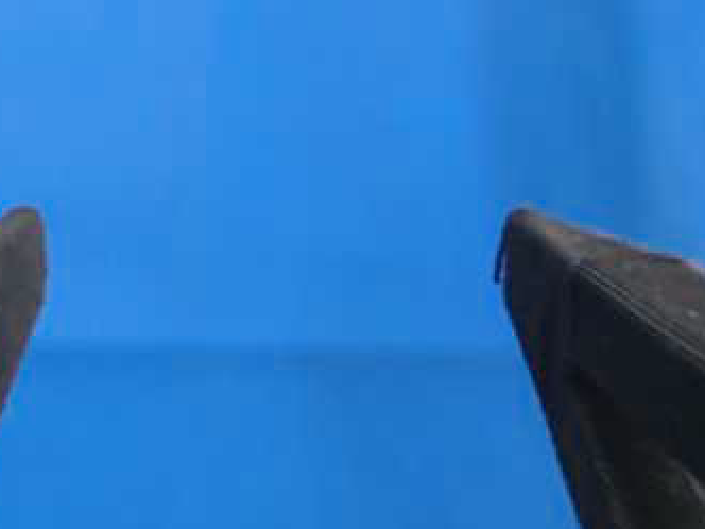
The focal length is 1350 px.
* **Euclidean distance the spot at (347, 326) to the spot at (153, 20) (m):** 0.141
* **camera range to the spot at (141, 253) (m):** 0.429
* **camera range to the spot at (432, 451) (m):** 0.403
* **sensor-to-spot at (519, 141) distance (m):** 0.465
* **distance the spot at (432, 451) to the spot at (141, 253) (m):** 0.111
* **depth reading for the spot at (347, 326) (m):** 0.422
* **distance the spot at (421, 523) to the spot at (608, 179) (m):** 0.140
